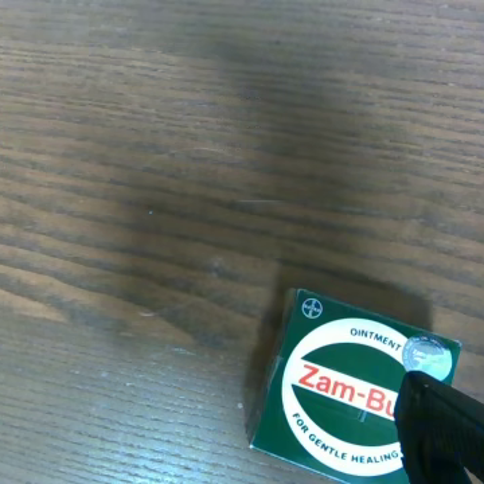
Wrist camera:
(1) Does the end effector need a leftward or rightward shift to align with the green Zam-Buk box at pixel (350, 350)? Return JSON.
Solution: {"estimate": "right"}
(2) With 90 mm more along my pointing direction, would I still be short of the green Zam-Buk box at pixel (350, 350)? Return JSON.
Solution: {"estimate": false}
